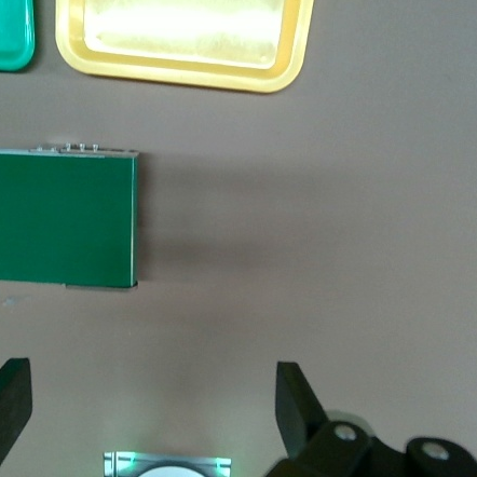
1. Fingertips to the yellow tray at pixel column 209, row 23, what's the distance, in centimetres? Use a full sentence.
The separation between the fingertips and the yellow tray at pixel column 209, row 23 measures 40.6 cm.
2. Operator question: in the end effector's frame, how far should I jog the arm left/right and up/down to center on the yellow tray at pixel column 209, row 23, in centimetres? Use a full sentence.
To center the yellow tray at pixel column 209, row 23 on the tool axis, the gripper moves 4.1 cm right and 24.1 cm up.
